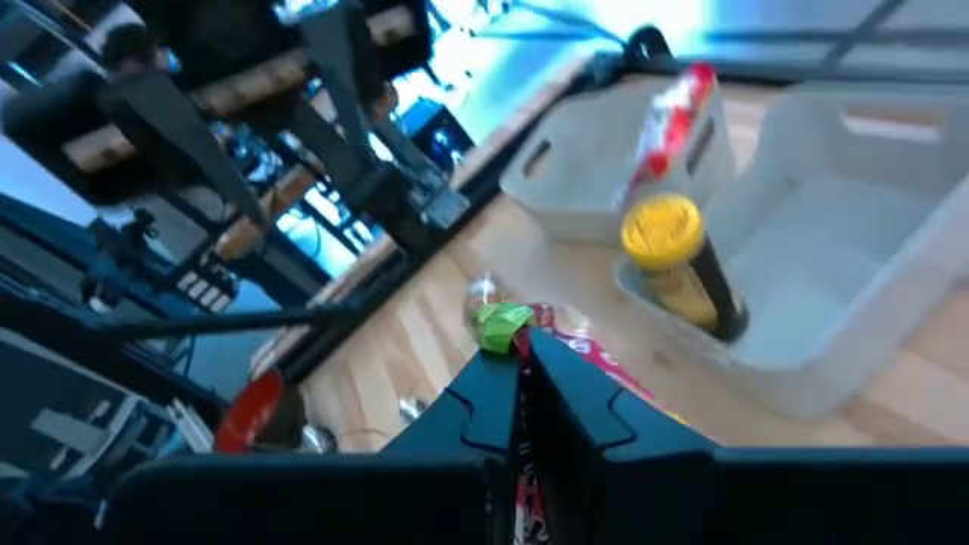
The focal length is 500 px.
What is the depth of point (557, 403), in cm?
7.5
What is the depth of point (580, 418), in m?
0.07
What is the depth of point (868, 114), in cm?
31.6
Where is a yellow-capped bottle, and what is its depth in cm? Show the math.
Location: (668, 244)
Edge pixels: (649, 289), (714, 257)
Size in the image = √((714 - 649)² + (289 - 257)²) = 72 px
Actual size ≈ 4.2 cm
Distance = focal length · actual size / size in the image = 500 · 4.2 / 72 = 29.2 cm
